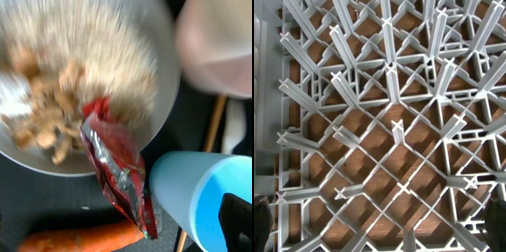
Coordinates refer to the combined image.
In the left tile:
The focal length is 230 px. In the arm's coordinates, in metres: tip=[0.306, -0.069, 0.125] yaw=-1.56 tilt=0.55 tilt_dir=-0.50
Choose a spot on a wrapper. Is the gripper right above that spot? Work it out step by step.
Wrapper: pixel (115, 161)
Spot straight below the gripper: (74, 166)
Error right in the image: about 0.021 m
Error up in the image: about 0.010 m
Image right, in the arm's axes = (cos(yaw), sin(yaw)) = (cos(-1.56), sin(-1.56)) = (0.011, -1.000)
Image up, in the arm's axes = (-sin(yaw), cos(yaw)) = (1.000, 0.011)
Move = error right * image right + error up * image up = 0.021 * (0.011, -1.000) + 0.010 * (1.000, 0.011) = (0.010, -0.021) m
Target = tip + move = (0.306, -0.069) + (0.010, -0.021) = (0.316, -0.090) m
Length of the move = sqrt(0.010^2 + (-0.021)^2) = 0.023 m
Lined up (within 0.02 m)? 0.023 >= 0.02, so no
